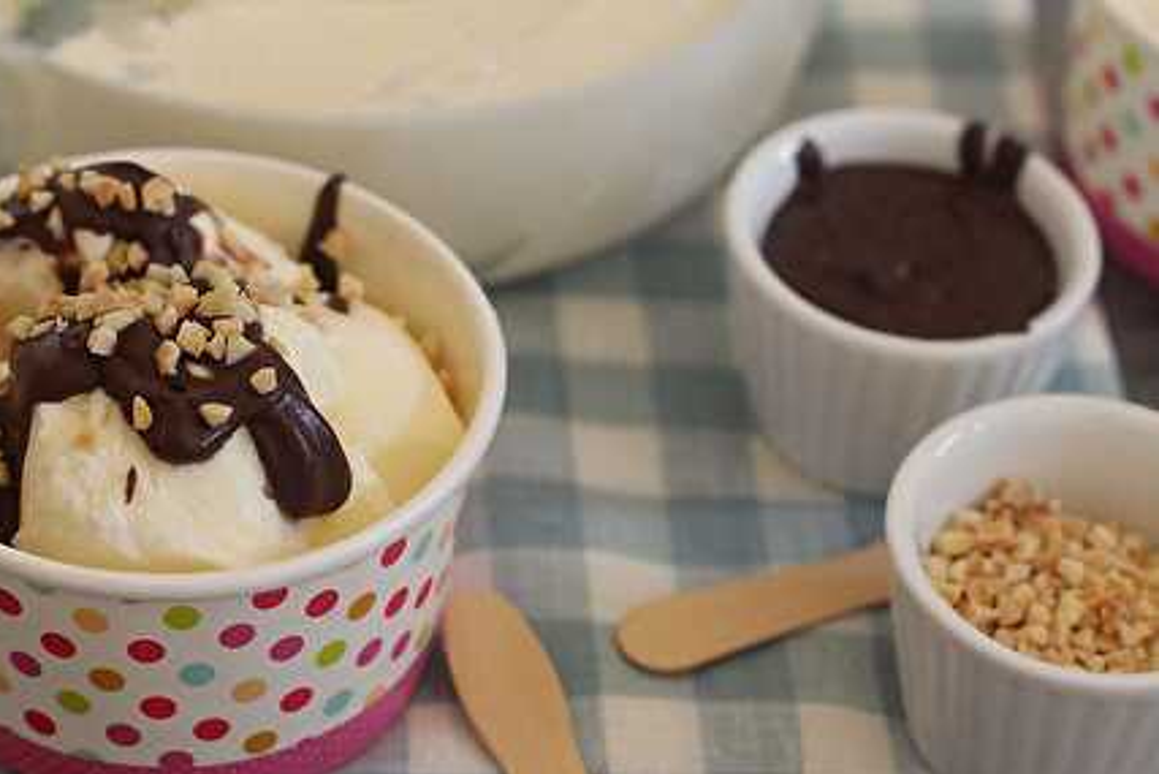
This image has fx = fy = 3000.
Of the spot at <191, 387> and the ramekin of chocolate sauce located at <897, 281>, the shallower in depth is the spot at <191, 387>.
Of the spot at <373, 96> and the spot at <150, 511>, the shallower in depth is the spot at <150, 511>.
Judging by eye, the fluted white ramekin located at <861, 367> is 497 mm from the camera.
From the viewpoint of this photo, the wooden spoon located at <750, 612> is 482 mm away.
